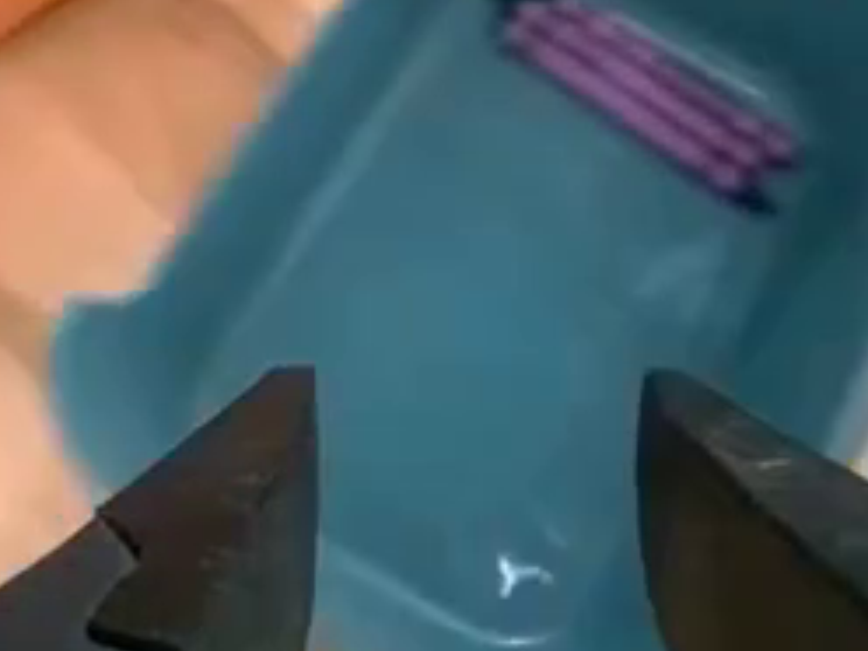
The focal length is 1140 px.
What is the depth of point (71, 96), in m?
0.321
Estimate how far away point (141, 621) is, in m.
0.061
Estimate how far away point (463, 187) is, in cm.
31.2
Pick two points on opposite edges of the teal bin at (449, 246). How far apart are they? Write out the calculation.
Actual size ≈ 14.7 cm
Opposite edges: (299, 70), (859, 422)
Size in pixels = √((859 - 299)² + (422 - 70)²) = 661 px
